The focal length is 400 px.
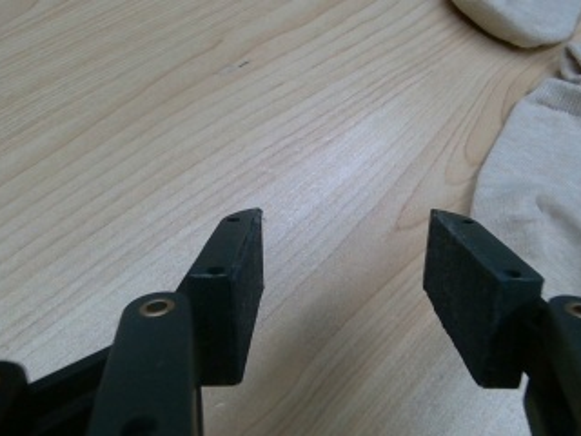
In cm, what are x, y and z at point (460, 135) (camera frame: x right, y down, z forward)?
(7.4, -3.6, 16.8)

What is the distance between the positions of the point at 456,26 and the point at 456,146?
0.082 metres

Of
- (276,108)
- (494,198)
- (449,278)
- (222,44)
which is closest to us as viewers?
(449,278)

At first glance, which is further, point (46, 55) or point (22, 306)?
point (46, 55)

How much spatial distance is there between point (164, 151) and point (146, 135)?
12 millimetres

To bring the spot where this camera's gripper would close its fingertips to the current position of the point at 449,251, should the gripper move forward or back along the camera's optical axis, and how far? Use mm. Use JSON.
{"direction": "back", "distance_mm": 26}

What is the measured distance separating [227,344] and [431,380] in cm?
7.6

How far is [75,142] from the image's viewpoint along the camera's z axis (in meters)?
0.165

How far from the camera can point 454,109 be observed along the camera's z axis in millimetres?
175

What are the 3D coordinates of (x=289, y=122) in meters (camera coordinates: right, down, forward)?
(0.000, -0.041, 0.171)

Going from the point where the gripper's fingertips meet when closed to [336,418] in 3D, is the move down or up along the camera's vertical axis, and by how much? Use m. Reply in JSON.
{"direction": "down", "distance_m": 0.052}

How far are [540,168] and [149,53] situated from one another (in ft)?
0.598

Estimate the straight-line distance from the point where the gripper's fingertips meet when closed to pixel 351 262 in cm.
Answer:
2.9

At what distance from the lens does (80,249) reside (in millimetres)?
142

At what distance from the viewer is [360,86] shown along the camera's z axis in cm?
18.2

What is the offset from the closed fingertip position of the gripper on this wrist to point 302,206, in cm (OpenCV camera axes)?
(-1.0, -1.2, 3.8)

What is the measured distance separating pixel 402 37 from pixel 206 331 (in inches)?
7.24

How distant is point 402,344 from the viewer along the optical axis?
126 mm

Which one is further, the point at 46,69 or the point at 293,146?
the point at 46,69

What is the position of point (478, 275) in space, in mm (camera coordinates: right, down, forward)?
(36, 11, 74)

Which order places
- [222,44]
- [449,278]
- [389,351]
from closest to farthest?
[449,278] → [389,351] → [222,44]

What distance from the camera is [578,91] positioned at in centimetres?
16.3

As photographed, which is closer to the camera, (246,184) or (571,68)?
(246,184)

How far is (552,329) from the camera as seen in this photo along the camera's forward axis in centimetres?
6.1

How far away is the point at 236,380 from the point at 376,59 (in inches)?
6.55

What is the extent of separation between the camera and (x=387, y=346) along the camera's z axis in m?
0.126

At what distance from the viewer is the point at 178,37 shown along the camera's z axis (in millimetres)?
198
